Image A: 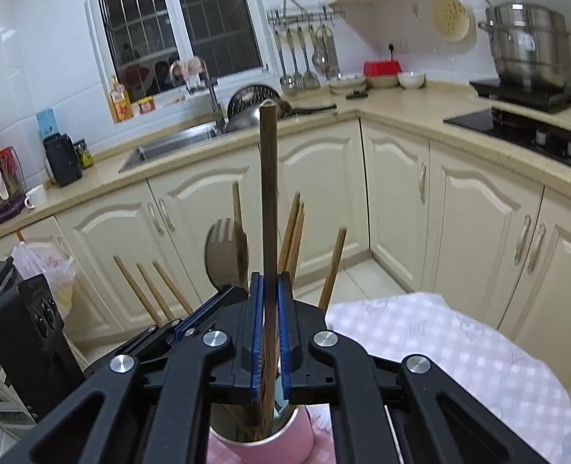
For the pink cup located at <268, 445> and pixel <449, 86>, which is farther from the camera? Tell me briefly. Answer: Looks like pixel <449, 86>.
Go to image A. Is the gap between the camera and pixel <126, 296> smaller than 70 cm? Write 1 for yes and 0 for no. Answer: 0
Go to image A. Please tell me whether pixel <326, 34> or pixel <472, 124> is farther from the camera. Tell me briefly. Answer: Pixel <326, 34> is the farther one.
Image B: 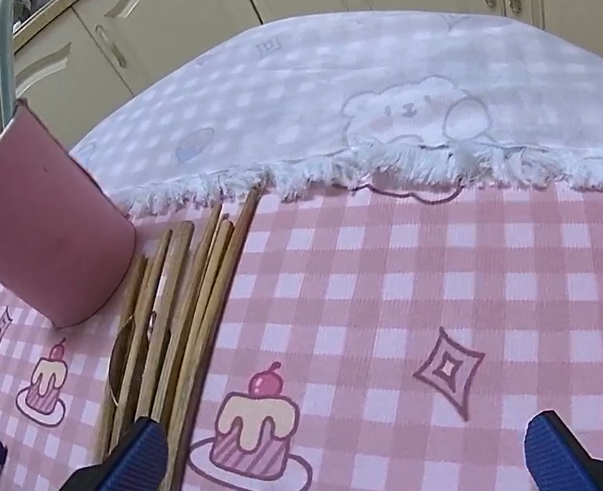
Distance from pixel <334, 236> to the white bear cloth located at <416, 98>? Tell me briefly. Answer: roughly 9.5 cm
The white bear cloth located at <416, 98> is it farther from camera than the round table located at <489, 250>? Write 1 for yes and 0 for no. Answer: 1
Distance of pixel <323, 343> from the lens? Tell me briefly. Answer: I'd estimate 17.1 cm.
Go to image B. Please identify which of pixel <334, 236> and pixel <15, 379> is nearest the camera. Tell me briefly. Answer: Looks like pixel <334, 236>.
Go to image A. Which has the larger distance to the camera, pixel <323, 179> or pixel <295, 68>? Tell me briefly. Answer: Pixel <295, 68> is farther.
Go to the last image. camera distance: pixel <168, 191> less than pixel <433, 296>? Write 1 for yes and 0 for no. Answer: 0
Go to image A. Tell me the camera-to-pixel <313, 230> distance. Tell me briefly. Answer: Roughly 130.3 cm.
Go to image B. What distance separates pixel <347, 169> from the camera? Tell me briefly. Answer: Estimated at 21.4 cm.
